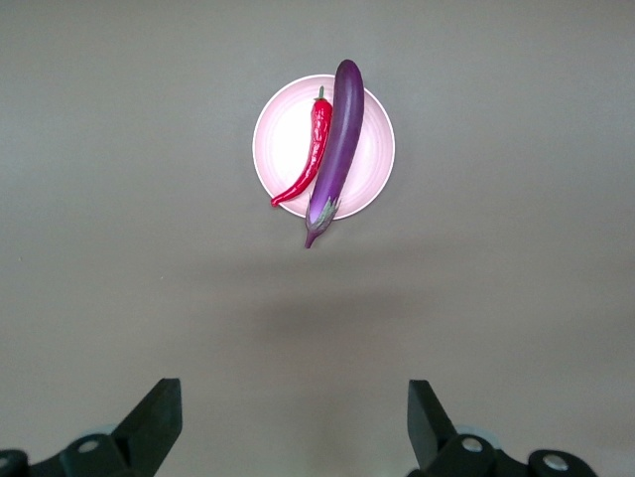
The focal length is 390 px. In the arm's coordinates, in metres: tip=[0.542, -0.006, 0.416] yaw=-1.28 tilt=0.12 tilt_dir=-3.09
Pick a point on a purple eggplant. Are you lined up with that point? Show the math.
Purple eggplant: at (347, 119)
Where the gripper would land: (320, 231)
Gap right in the picture: about 0.038 m
Gap up in the picture: about 0.145 m
Picture right, in the arm's axes = (cos(yaw), sin(yaw)) = (cos(-1.28), sin(-1.28)) = (0.287, -0.958)
Picture up, in the arm's axes = (-sin(yaw), cos(yaw)) = (0.958, 0.287)
Move = gap right * picture right + gap up * picture up = 0.038 * (0.287, -0.958) + 0.145 * (0.958, 0.287) = (0.150, 0.005) m
Goal = tip + move = (0.542, -0.006) + (0.150, 0.005) = (0.692, -0.001) m
Length of the move = sqrt(0.150^2 + 0.005^2) = 0.150 m
Lined up (within 0.02 m)? 0.150 >= 0.02, so no
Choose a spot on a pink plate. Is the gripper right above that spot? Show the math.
Pink plate: at (283, 126)
Where the gripper would land: (320, 231)
Gap right in the picture: about -0.051 m
Gap up in the picture: about 0.145 m
Picture right, in the arm's axes = (cos(yaw), sin(yaw)) = (cos(-1.28), sin(-1.28)) = (0.287, -0.958)
Picture up, in the arm's axes = (-sin(yaw), cos(yaw)) = (0.958, 0.287)
Move = gap right * picture right + gap up * picture up = -0.051 * (0.287, -0.958) + 0.145 * (0.958, 0.287) = (0.124, 0.090) m
Goal = tip + move = (0.542, -0.006) + (0.124, 0.090) = (0.666, 0.084) m
Length of the move = sqrt(0.124^2 + 0.090^2) = 0.153 m
Lined up (within 0.02 m)? 0.153 >= 0.02, so no
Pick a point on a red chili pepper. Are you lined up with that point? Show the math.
Red chili pepper: at (322, 109)
Where the gripper would land: (320, 231)
Gap right in the picture: about 0.007 m
Gap up in the picture: about 0.163 m
Picture right, in the arm's axes = (cos(yaw), sin(yaw)) = (cos(-1.28), sin(-1.28)) = (0.287, -0.958)
Picture up, in the arm's axes = (-sin(yaw), cos(yaw)) = (0.958, 0.287)
Move = gap right * picture right + gap up * picture up = 0.007 * (0.287, -0.958) + 0.163 * (0.958, 0.287) = (0.158, 0.040) m
Goal = tip + move = (0.542, -0.006) + (0.158, 0.040) = (0.700, 0.034) m
Length of the move = sqrt(0.158^2 + 0.040^2) = 0.163 m
Lined up (within 0.02 m)? 0.163 >= 0.02, so no
